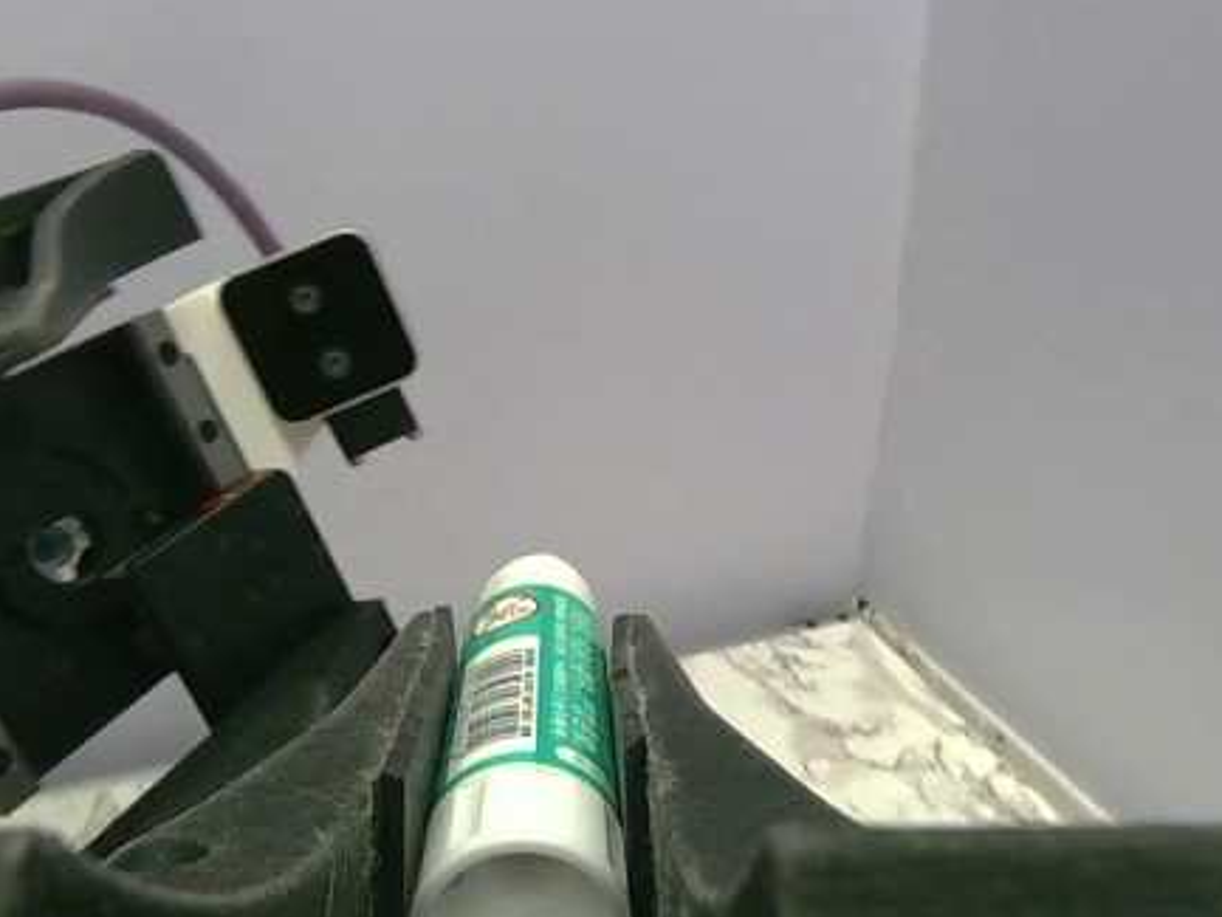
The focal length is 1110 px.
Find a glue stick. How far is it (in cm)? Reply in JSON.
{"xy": [520, 912], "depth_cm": 9.6}
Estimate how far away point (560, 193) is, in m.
0.70
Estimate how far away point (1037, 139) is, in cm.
67.6
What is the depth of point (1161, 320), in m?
0.62
